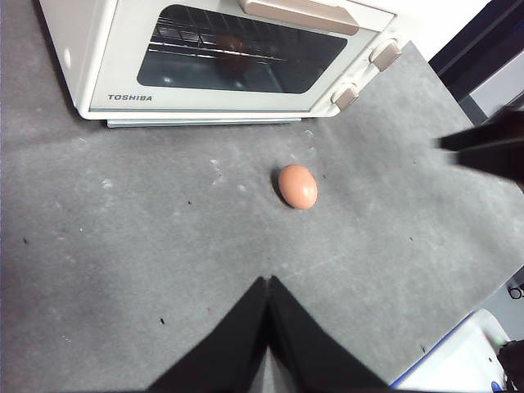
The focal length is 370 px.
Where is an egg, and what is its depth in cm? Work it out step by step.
Location: (297, 184)
Endpoints: (290, 164), (305, 208)
Size in pixels = √((305 − 290)² + (208 − 164)²) = 46 px
Real size ≈ 5.7 cm
Depth = focal length × real size / size in pixels = 370 × 5.7 / 46 = 45.8 cm
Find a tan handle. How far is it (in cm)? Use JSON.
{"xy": [304, 12], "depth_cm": 30.5}
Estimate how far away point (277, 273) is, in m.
0.399
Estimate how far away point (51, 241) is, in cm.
30.0
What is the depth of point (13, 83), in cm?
35.4
